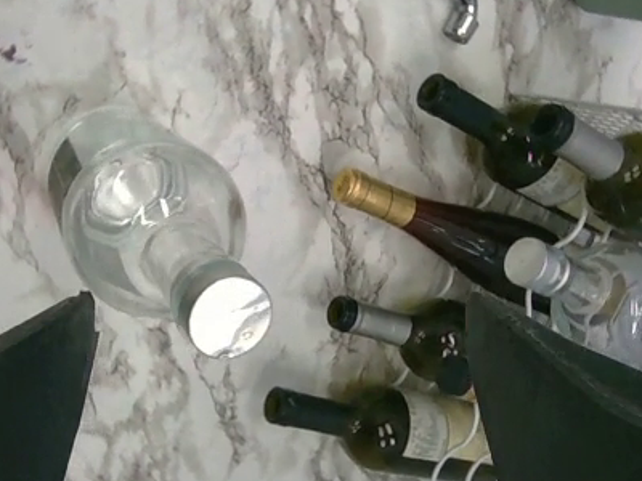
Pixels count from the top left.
1. How far back from the lens is the spot at pixel (448, 250)? Use a full sentence.
From where the picture was taken, the spot at pixel (448, 250) is about 52.6 cm away.
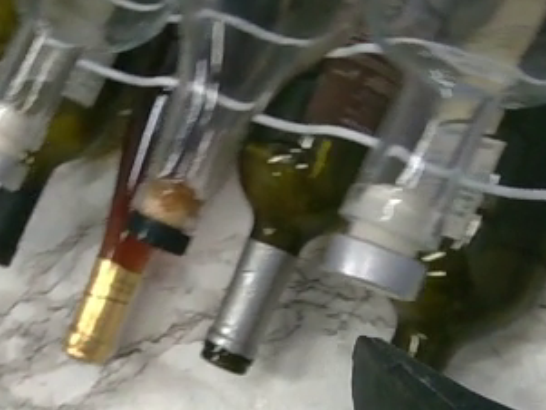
2. How far back from the lens is the spot at pixel (354, 126)? Use a full sentence.
From where the picture was taken, the spot at pixel (354, 126) is about 35.4 cm away.
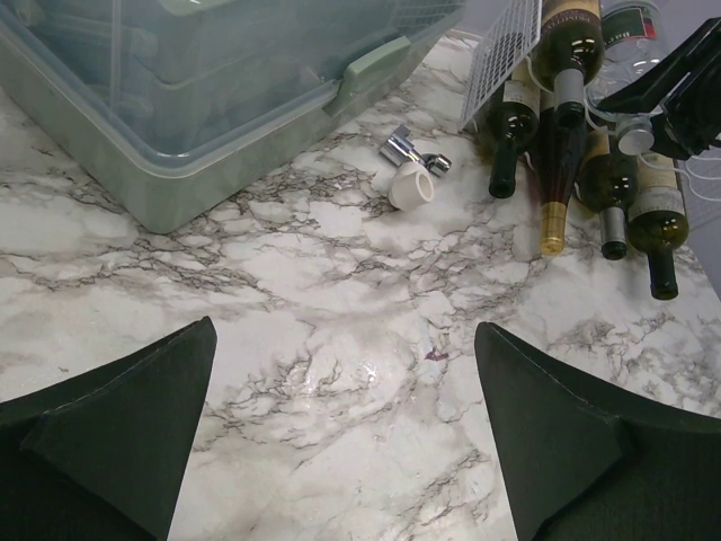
3. How far back from the lens is the spot at pixel (223, 296)? Use a full sentence.
From where the picture was taken, the spot at pixel (223, 296) is about 36.1 cm away.
